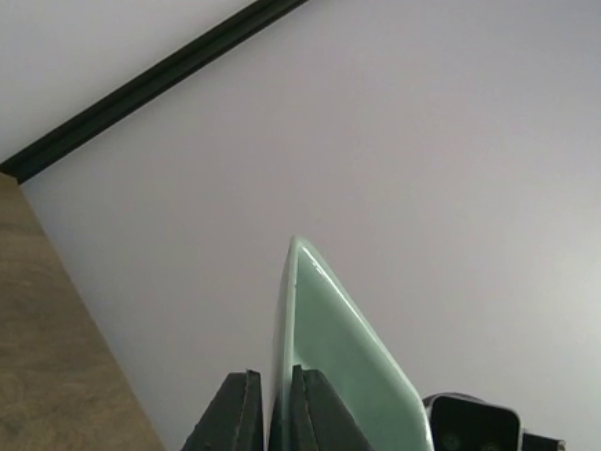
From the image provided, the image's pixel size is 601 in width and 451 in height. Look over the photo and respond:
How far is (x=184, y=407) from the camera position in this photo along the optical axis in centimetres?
69.1

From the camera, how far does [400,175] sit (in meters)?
0.733

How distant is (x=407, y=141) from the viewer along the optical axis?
0.741 meters

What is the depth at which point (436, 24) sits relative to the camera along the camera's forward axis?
767mm

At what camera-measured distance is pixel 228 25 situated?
0.751 metres

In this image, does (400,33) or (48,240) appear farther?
(400,33)

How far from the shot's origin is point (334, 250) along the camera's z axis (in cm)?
71.9

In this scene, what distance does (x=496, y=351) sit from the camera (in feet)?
2.282

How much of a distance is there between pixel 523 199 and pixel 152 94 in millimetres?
523

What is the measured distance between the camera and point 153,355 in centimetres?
70.1

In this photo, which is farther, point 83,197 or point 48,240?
point 83,197

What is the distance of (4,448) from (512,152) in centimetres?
66.2

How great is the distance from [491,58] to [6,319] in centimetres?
68.0

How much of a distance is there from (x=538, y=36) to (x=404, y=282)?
39.4 centimetres

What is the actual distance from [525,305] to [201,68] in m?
0.542

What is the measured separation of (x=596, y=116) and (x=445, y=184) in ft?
0.735

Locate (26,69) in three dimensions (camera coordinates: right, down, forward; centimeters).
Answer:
(-30.9, -17.6, 58.5)

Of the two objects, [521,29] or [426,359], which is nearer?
[426,359]

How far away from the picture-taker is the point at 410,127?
0.743m

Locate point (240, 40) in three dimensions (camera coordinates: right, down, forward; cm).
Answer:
(-8.6, -26.5, 76.1)

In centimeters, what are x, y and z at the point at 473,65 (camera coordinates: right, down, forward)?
(24.0, -22.3, 75.6)
